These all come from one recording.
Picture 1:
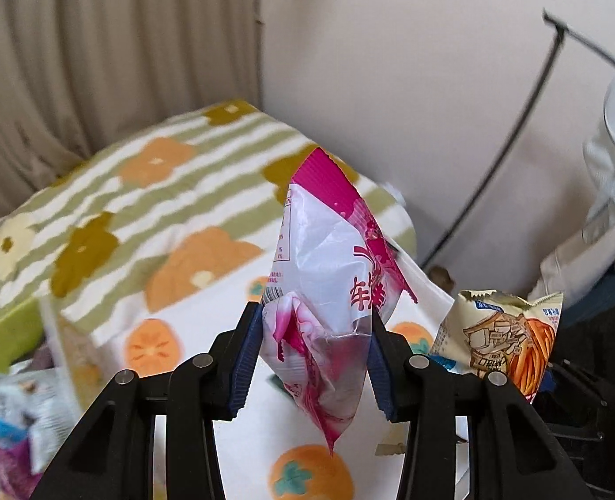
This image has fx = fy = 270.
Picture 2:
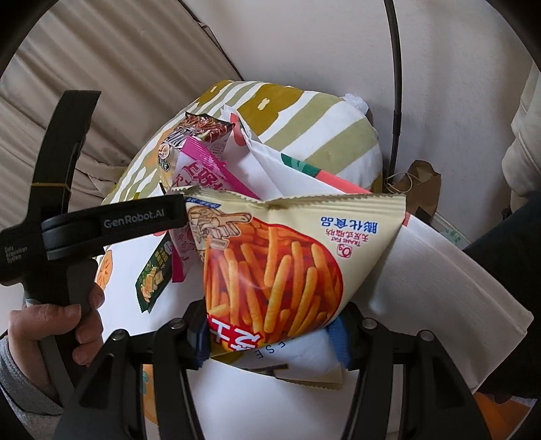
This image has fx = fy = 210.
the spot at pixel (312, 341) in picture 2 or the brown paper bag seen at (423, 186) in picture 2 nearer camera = spot at pixel (312, 341) in picture 2
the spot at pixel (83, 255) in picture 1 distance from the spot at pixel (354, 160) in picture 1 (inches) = 36.8
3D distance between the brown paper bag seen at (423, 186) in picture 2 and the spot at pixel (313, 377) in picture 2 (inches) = 25.9
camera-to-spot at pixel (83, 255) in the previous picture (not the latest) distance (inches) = 21.5
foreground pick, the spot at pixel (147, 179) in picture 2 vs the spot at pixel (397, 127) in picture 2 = spot at pixel (397, 127) in picture 2
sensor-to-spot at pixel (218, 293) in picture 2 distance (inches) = 3.3
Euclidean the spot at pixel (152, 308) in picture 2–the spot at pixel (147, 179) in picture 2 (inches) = 28.2
